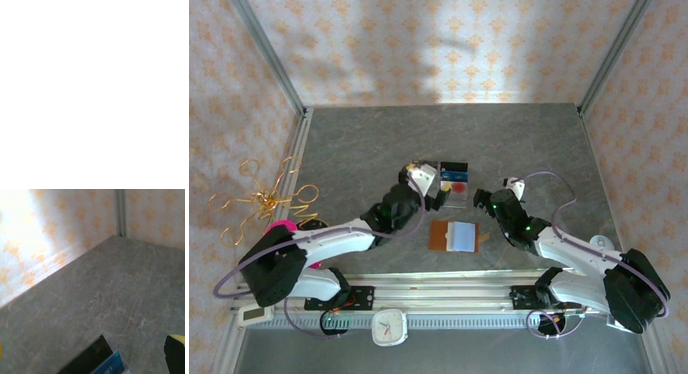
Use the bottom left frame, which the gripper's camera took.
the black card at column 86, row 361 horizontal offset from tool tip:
Right: 1.0cm
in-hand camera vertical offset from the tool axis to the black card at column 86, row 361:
Down: 14.8cm
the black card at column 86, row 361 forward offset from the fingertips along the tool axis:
10.9cm
